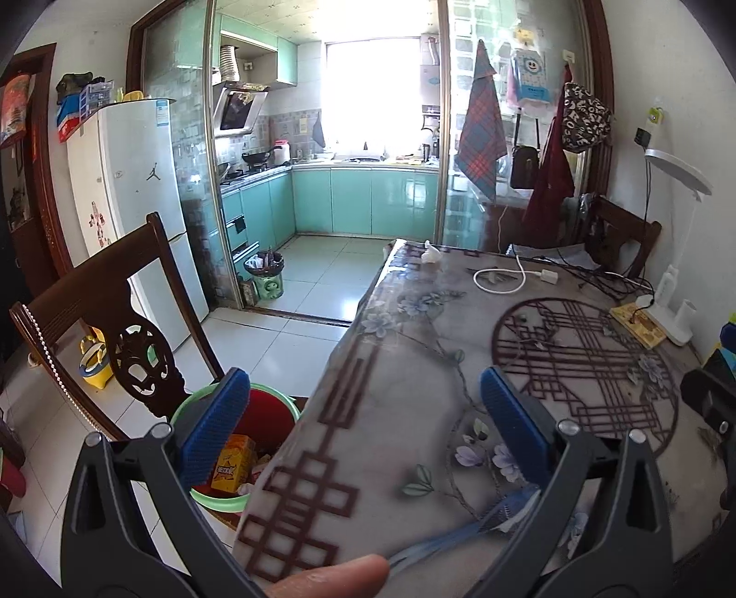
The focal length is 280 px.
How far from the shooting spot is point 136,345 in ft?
1.45

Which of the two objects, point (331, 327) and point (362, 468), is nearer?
point (362, 468)

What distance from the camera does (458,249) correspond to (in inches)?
30.24

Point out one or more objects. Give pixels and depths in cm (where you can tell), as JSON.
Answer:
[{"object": "white fridge", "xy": [134, 193], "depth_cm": 100.4}, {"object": "turquoise kitchen cabinets", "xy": [368, 199], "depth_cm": 268.8}, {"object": "dark carved wooden chair", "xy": [115, 294]}]

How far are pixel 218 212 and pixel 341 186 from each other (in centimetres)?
145.6

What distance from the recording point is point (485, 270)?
2.162 ft

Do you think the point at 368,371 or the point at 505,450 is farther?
the point at 368,371

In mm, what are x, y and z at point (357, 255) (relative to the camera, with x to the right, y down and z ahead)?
(-82, -295, 2539)

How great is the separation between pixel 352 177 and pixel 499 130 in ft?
6.12

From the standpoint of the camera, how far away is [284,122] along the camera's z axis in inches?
114.01

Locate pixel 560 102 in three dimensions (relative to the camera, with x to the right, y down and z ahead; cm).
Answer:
(78.9, -75.8, 75.9)

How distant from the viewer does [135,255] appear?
17.80 inches

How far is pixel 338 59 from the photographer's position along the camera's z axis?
2455 mm

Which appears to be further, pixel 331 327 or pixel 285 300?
pixel 285 300

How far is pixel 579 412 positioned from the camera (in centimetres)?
29.2

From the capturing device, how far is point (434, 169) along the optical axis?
7.847 ft

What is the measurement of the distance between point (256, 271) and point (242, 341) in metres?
0.49

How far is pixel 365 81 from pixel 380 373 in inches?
126.61
